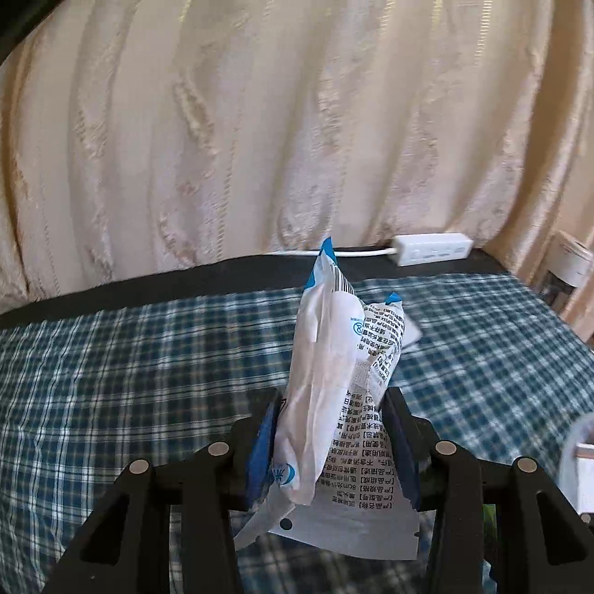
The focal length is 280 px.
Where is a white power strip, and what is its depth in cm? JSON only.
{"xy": [422, 248], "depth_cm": 45.4}
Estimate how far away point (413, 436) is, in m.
0.084
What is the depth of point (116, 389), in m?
0.213
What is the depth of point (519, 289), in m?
0.472
